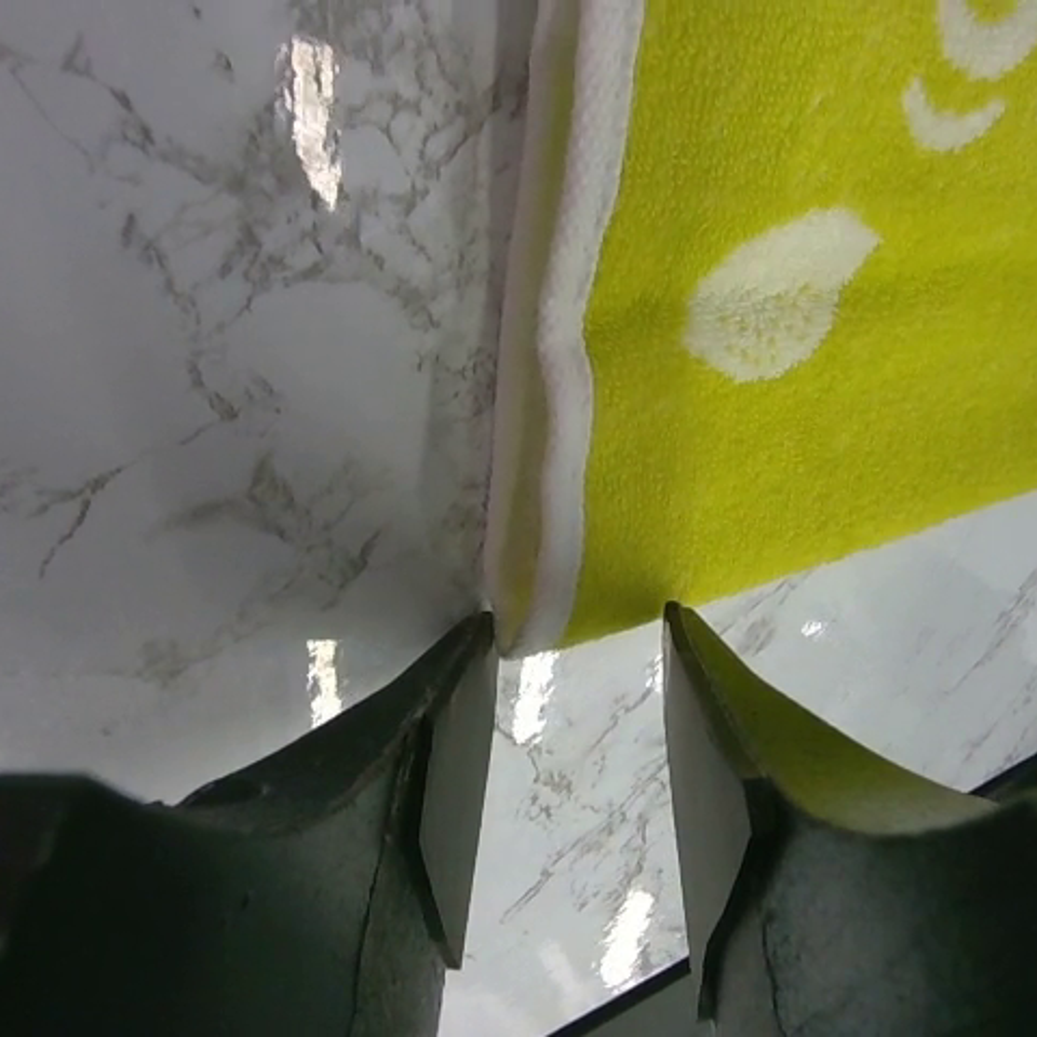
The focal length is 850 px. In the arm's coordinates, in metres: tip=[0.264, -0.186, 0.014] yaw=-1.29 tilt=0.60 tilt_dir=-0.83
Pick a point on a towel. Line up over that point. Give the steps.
Towel: pixel (867, 271)
Going straight down, the gripper lands at: (566, 622)
Offset right in the picture: about 0.059 m
Offset up in the picture: about 0.054 m
Picture right, in the arm's axes = (cos(yaw), sin(yaw)) = (cos(-1.29), sin(-1.29)) = (0.277, -0.961)
Picture up, in the arm's axes = (-sin(yaw), cos(yaw)) = (0.961, 0.277)
Move = offset right * picture right + offset up * picture up = 0.059 * (0.277, -0.961) + 0.054 * (0.961, 0.277) = (0.068, -0.042) m
Target = tip + move = (0.264, -0.186) + (0.068, -0.042) = (0.332, -0.228) m
Distance to move = sqrt(0.068^2 + (-0.042)^2) = 0.080 m
Already lined up (within 0.02 m)? 0.080 >= 0.02, so no
